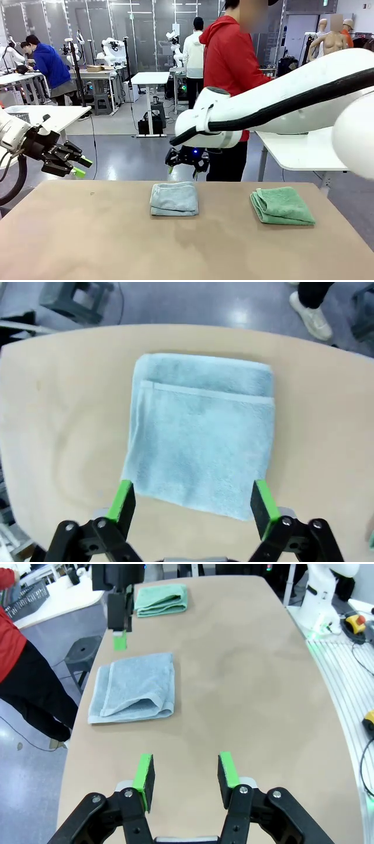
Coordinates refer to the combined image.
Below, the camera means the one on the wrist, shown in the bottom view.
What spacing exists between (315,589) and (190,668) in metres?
0.591

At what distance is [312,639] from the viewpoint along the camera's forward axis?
27.92 inches

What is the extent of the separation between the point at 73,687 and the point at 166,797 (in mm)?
1750

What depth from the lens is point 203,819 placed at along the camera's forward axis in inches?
12.43

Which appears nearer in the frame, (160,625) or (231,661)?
(231,661)

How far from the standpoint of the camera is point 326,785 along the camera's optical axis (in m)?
0.314

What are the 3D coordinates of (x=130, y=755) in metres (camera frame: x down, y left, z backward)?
(0.090, 0.107, -0.391)

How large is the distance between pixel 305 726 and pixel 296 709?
4.2 centimetres

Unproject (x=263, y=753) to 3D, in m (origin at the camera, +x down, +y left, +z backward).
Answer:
(0.083, -0.141, -0.367)

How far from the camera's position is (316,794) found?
1.016ft

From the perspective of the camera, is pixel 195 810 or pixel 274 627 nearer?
pixel 195 810

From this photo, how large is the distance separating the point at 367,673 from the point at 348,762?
0.539 m

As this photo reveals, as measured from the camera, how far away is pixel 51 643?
2.196 meters

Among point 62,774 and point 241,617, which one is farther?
point 62,774

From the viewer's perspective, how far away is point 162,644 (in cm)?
55.1

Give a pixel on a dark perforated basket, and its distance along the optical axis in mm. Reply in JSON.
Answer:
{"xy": [25, 601], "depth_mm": 817}

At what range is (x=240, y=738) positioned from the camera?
1.273ft

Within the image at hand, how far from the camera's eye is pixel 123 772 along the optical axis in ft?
1.224
